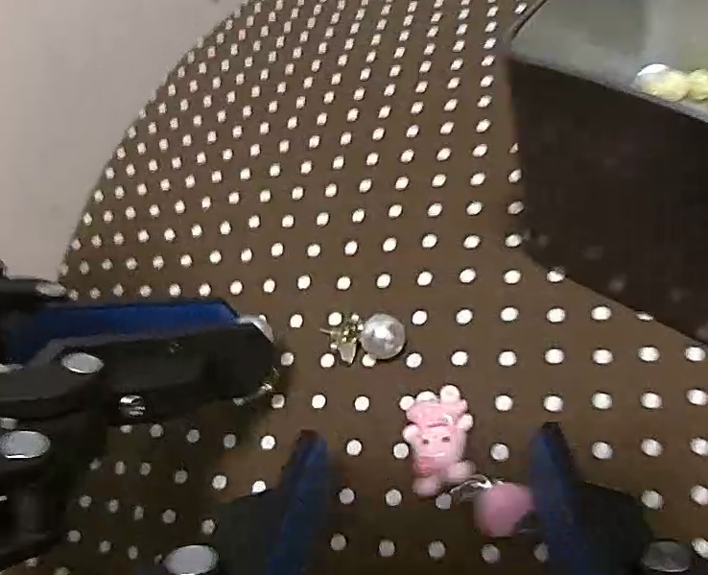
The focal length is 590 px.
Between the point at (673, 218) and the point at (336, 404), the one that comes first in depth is the point at (673, 218).
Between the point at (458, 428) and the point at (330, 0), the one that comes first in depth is the point at (458, 428).
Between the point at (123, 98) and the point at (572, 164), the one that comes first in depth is the point at (572, 164).
